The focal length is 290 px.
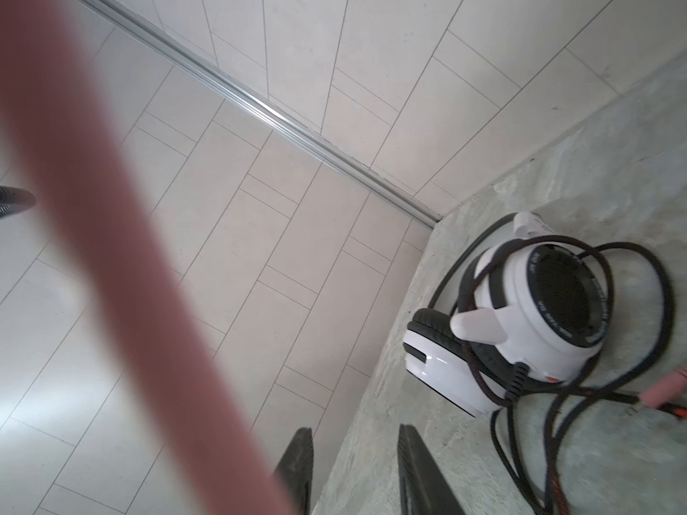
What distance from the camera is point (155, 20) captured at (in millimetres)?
643

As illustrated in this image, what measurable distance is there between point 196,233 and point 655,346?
27.33 inches

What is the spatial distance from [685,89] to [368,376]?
1.938ft

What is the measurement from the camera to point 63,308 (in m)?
0.57

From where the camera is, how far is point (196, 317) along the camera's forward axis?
60.1 centimetres

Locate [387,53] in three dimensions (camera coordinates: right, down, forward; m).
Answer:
(0.066, -0.280, 0.447)

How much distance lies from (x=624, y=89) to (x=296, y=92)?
517 millimetres

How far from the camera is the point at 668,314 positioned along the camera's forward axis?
16.5 cm

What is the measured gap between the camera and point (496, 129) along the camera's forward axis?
45.1 cm

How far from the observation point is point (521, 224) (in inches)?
10.03

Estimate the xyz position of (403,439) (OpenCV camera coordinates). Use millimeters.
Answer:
(18, 50, 81)

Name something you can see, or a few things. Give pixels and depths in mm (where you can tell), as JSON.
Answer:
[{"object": "blurred pink strip", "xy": [90, 223]}, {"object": "white-and-black headphones", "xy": [536, 321], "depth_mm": 169}]

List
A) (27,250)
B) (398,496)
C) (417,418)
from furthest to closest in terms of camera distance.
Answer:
1. (27,250)
2. (417,418)
3. (398,496)

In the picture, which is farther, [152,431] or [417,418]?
[152,431]

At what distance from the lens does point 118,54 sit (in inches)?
26.49

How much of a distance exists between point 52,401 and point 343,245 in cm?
61.4

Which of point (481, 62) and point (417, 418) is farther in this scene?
point (481, 62)

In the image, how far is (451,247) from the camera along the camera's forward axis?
0.51 m
